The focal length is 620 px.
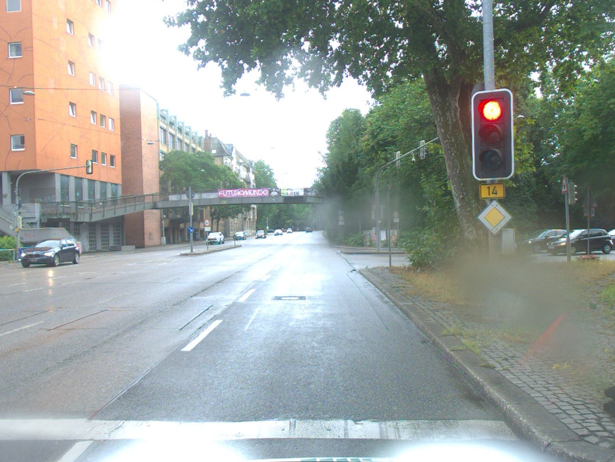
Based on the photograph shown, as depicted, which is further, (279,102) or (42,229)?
(42,229)

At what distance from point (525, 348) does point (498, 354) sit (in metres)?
0.55

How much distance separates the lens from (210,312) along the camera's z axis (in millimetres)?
12093

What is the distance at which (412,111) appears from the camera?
53.3 meters

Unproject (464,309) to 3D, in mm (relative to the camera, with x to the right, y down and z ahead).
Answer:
(2781, 1324, 10923)

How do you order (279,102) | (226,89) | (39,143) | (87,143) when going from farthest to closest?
(87,143)
(39,143)
(279,102)
(226,89)

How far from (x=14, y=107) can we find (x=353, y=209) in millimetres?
32716

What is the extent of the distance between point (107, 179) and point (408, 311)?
205 feet

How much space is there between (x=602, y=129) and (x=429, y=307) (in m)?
55.4

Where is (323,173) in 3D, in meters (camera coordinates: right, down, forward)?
(1.83, -6.34, 71.43)

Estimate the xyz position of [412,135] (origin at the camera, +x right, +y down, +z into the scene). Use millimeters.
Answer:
(9172, -7918, 53991)

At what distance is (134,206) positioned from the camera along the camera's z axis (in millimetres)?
67598

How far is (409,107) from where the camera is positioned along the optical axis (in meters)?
53.3

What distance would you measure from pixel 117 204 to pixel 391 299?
177 ft

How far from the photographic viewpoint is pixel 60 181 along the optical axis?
5933cm

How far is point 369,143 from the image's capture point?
71.7 m

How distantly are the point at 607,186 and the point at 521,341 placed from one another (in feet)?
173

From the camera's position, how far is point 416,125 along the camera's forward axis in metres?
54.9

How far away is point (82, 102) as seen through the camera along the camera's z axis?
64.0 meters

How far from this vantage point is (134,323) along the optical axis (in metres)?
10.6

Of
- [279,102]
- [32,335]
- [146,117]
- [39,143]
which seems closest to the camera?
[32,335]

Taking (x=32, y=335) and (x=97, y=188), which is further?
(x=97, y=188)

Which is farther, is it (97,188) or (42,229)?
(97,188)
